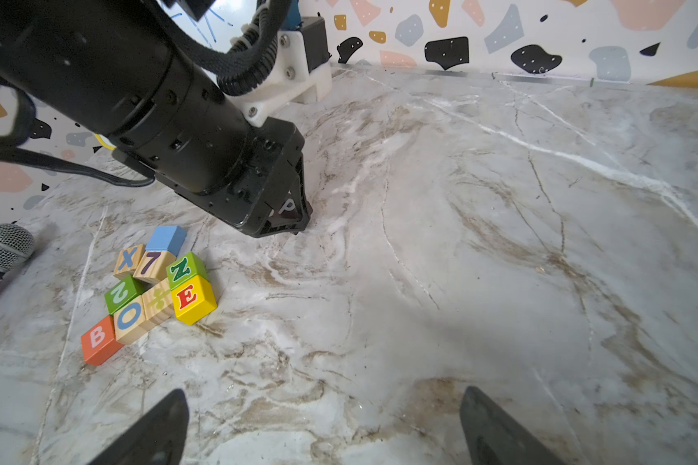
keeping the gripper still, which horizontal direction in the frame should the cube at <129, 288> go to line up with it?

right

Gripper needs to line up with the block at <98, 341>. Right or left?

left

